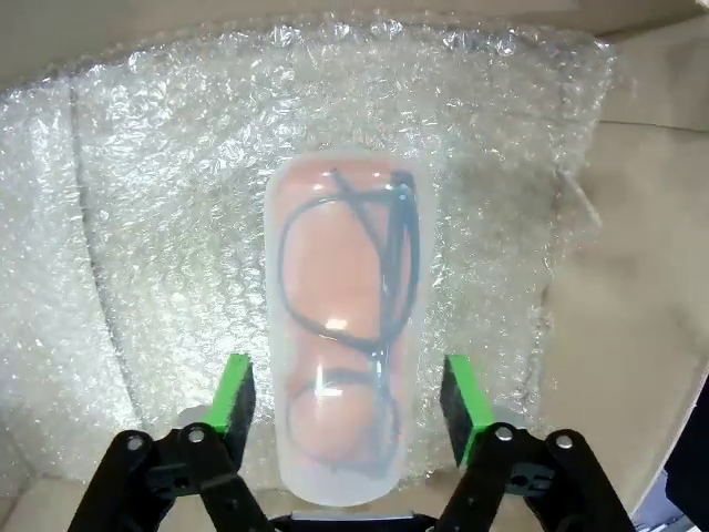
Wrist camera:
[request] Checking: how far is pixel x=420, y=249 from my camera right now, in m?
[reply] 0.156
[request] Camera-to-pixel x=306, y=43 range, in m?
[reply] 0.135
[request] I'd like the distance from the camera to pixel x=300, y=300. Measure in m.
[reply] 0.155
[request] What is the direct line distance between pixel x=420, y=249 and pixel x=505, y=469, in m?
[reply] 0.092
